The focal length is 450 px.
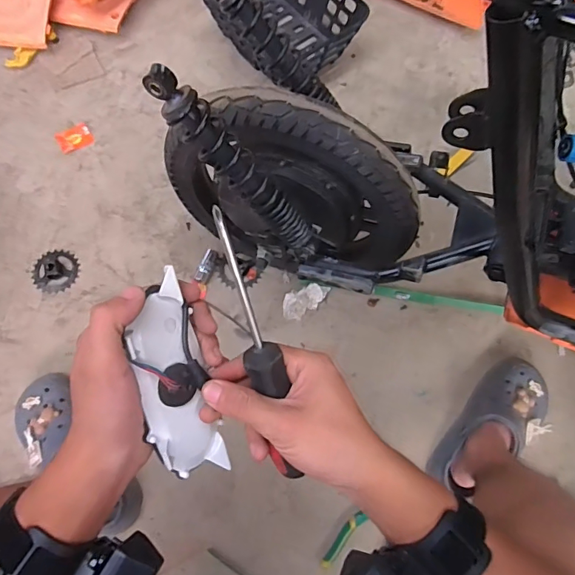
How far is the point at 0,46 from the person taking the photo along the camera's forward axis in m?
1.084

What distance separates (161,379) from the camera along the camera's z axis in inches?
11.72

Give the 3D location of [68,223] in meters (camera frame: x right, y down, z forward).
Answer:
(-0.448, -0.131, 0.918)

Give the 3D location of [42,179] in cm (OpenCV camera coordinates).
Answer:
(-52.3, -23.1, 95.6)

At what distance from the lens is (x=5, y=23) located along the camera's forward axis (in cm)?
107.4

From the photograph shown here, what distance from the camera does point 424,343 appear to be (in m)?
0.863

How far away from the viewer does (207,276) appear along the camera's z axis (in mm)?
872

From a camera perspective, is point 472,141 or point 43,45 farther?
point 43,45

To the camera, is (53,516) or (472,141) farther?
(472,141)

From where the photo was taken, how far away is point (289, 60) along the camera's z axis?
58.5 cm

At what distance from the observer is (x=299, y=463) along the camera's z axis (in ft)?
0.920

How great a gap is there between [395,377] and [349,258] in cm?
24.9

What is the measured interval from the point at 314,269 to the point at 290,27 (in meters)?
0.851

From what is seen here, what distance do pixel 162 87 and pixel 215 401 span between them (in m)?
0.300

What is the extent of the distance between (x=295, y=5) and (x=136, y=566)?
1257mm

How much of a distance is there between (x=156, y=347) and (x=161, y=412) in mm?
44

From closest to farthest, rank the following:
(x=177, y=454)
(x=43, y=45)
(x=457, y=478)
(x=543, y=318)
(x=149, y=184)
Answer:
1. (x=177, y=454)
2. (x=543, y=318)
3. (x=457, y=478)
4. (x=149, y=184)
5. (x=43, y=45)

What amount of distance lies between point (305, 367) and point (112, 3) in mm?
1170

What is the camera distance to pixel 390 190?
22.11 inches

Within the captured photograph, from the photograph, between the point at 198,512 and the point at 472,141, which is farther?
the point at 198,512

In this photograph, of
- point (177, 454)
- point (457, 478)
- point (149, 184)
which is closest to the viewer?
point (177, 454)

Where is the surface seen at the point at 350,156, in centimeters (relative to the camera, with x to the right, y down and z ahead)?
(7.5, -15.4, 52.8)

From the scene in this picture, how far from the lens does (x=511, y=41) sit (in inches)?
10.69
